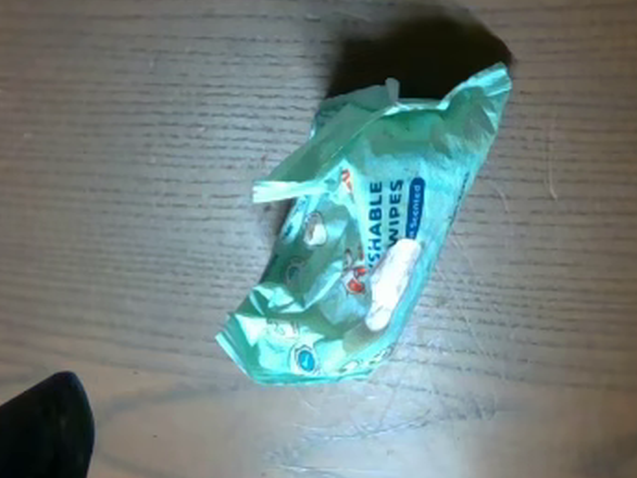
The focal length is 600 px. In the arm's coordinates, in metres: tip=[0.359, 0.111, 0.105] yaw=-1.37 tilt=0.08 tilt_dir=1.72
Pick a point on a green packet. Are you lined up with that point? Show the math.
Green packet: pixel (376, 175)
Where the gripper would land: (396, 213)
Offset right in the image ≈ -0.006 m
Offset up in the image ≈ 0.010 m
Image right, in the arm's axes = (cos(yaw), sin(yaw)) = (cos(-1.37), sin(-1.37)) = (0.199, -0.980)
Image up, in the arm's axes = (-sin(yaw), cos(yaw)) = (0.980, 0.199)
Move = offset right × image right + offset up × image up = -0.006 × (0.199, -0.980) + 0.010 × (0.980, 0.199) = (0.009, 0.008) m
Target = tip + move = (0.359, 0.111) + (0.009, 0.008) = (0.368, 0.119) m
Distance to move = √(0.009² + 0.008²) = 0.012 m
Lined up (within 0.02 m)? 0.012 < 0.02, so yes
